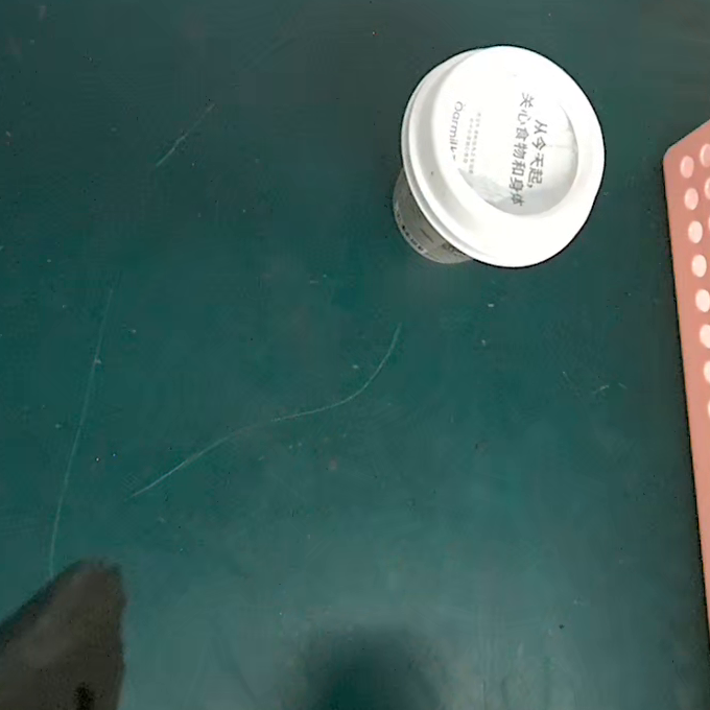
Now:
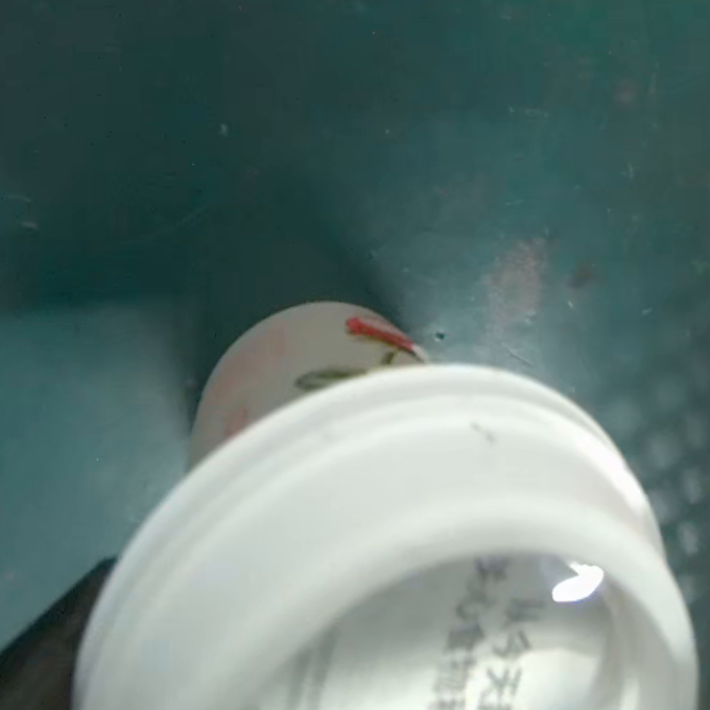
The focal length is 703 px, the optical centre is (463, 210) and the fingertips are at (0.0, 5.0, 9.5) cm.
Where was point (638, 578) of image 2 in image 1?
[579, 121]
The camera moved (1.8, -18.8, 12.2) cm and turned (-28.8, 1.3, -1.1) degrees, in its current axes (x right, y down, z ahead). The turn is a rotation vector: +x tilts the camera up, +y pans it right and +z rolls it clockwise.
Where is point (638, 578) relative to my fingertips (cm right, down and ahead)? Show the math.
Match in image 1: (579, 121)
Lens distortion: small
Without the rotation = (579, 121) rotated by (28.8, -1.3, 1.1) degrees = (592, -297)
Shift in y = -297 − 578 = -875 px
Pixels from centre = -297 − 210 = -507 px
Depth = (focal length × move down − pixels from centre × move ahead) ÷ shift = (703 × (-18.8) − (-507) × 12.2) ÷ (-875) = (-13216.4 − (-6185.4)) ÷ (-875) = -7031 ÷ (-875) = 8.0 cm
Right of the camera ≈ 2.0 cm
Down from the camera ≈ 3.9 cm
Offset = (right, down, depth) − fingertips = (2.0, 3.9, 8.0) − (0.0, 5.0, 9.5) = (2.0, -1.1, -1.5) cm
Between the fingers? maybe
